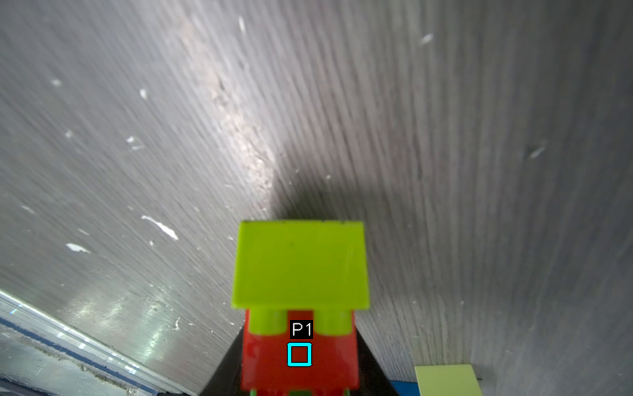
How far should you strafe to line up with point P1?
left: 0.2 centimetres

